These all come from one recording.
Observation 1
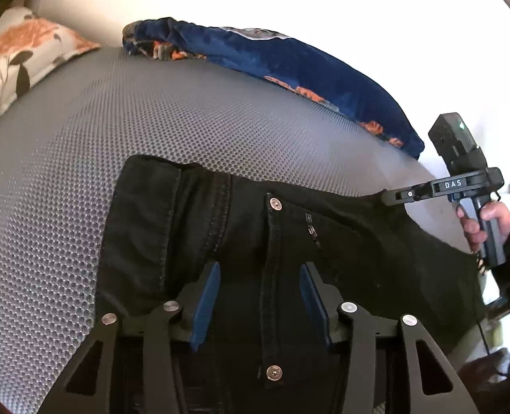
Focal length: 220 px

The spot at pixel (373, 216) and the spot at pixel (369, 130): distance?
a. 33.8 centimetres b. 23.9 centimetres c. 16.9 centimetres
a.

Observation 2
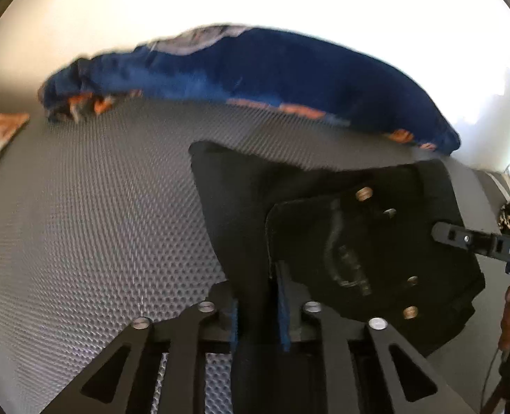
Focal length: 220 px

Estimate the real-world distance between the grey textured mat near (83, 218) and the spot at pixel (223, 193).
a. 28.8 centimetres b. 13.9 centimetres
b.

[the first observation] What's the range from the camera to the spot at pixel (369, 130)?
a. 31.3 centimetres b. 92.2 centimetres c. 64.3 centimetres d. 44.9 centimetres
d.

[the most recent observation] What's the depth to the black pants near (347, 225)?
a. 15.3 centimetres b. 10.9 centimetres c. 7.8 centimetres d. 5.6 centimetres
a.

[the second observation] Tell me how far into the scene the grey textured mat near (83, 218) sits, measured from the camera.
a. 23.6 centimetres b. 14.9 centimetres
b.

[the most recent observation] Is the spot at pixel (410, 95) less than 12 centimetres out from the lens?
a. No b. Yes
a.

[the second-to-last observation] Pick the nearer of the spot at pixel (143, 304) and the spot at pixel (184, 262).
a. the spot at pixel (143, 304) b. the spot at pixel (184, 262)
a.

